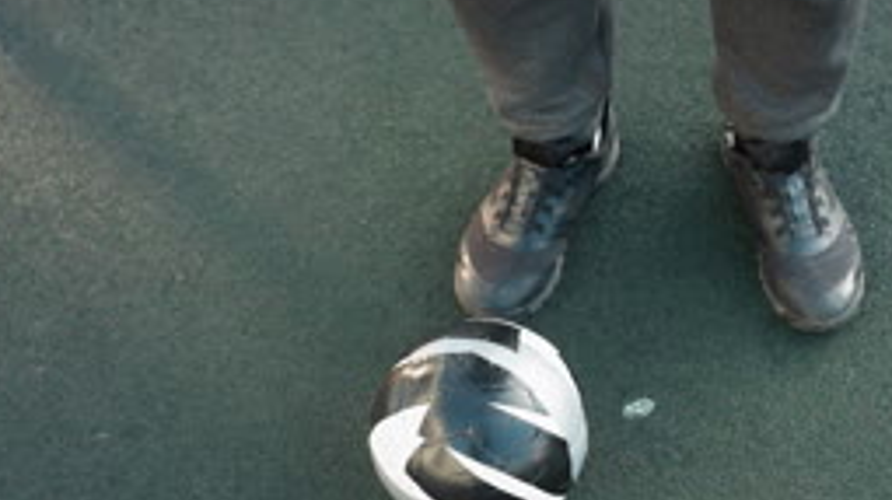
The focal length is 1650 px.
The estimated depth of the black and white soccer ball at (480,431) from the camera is 1.64 m.
